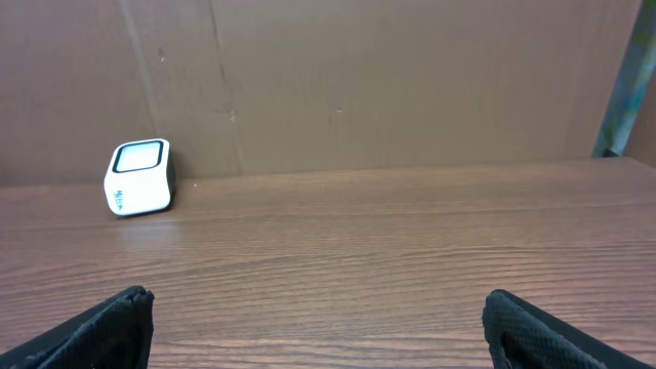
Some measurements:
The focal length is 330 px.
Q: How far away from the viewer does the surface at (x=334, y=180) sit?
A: 600 millimeters
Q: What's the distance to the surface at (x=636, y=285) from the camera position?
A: 336 millimeters
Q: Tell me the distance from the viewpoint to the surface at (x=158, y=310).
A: 343 millimeters
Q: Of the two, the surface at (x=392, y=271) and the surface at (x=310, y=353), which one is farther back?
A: the surface at (x=392, y=271)
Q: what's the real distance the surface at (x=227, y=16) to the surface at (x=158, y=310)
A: 441 millimeters
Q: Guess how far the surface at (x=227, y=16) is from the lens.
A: 530 millimeters
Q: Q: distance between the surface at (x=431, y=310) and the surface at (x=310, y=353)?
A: 123 millimeters
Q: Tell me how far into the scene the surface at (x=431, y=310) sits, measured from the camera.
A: 322 millimeters
